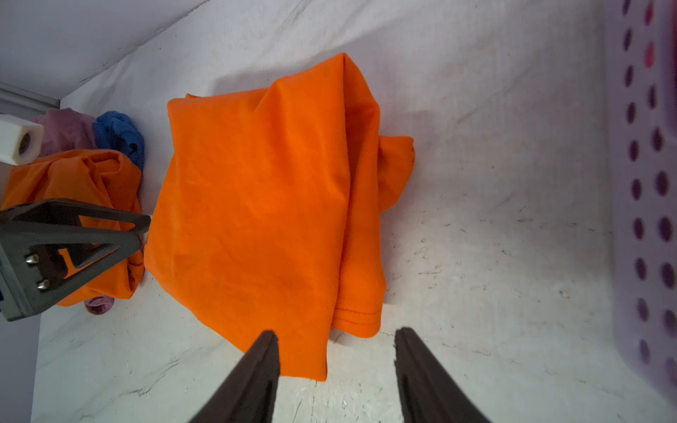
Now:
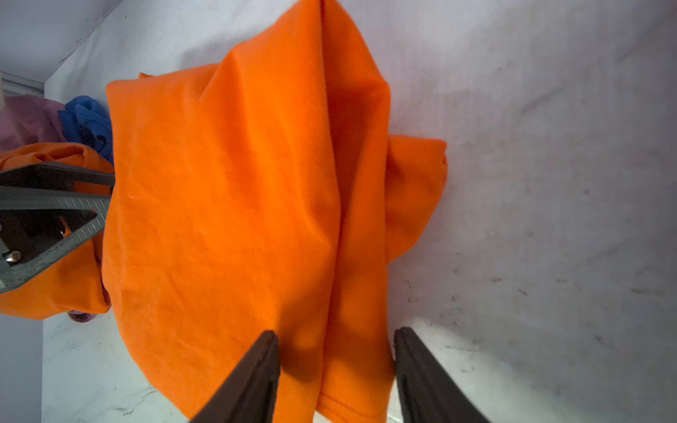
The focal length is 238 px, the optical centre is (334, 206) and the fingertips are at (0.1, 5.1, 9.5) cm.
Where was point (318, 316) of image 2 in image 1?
[337, 247]
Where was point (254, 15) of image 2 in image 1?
[279, 55]
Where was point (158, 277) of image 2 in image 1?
[209, 241]
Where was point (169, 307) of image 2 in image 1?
[219, 262]
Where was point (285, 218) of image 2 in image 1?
[315, 186]
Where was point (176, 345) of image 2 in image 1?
[226, 288]
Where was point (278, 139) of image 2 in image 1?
[313, 136]
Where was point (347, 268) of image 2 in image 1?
[355, 217]
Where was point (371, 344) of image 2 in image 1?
[370, 269]
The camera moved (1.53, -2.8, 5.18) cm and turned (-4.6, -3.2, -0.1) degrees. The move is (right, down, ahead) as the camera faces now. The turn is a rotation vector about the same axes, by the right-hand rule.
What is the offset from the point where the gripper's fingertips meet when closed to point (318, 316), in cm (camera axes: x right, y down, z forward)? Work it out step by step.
Match in image 1: (337, 247)
Lens distortion: small
With the camera's turn undone = (337, 247) rotated by (4.6, 3.2, 0.1) degrees = (350, 228)
Shift in y = 228 - 316 = -88 px
Pixels from centre = 228 - 206 = 22 px
Depth = (focal length × move down - pixels from centre × move ahead) / shift = (238 × (-2.8) - 22 × 5.18) / (-88) = (-666.4 - 113.96) / (-88) = -780.36 / (-88) = 8.9 cm
Right of the camera ≈ -0.6 cm
Down from the camera ≈ 3.8 cm
Offset = (right, down, depth) - fingertips = (-0.6, 3.8, 8.9) - (0.1, 5.1, 9.5) = (-0.7, -1.3, -0.6) cm
If I closed now, would that point be between the fingertips? maybe
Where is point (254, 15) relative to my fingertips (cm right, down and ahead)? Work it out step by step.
Match in image 1: (279, 55)
Lens distortion: small
With the camera's turn undone = (279, 55) rotated by (4.6, 3.2, 0.1) degrees = (290, 29)
Shift in x = 290 - 254 = 36 px
Pixels from centre = 290 - 334 = -44 px
Depth = (focal length × move right - pixels from centre × move ahead) / shift = (238 × 1.53 - (-44) × 5.18) / 36 = (364.14 - (-227.92)) / 36 = 592.06 / 36 = 16.4 cm
Right of the camera ≈ -5.5 cm
Down from the camera ≈ -12.3 cm
Offset = (right, down, depth) - fingertips = (-5.5, -12.3, 16.4) - (0.1, 5.1, 9.5) = (-5.6, -17.4, 6.9) cm
If I closed now, would that point be between the fingertips? no
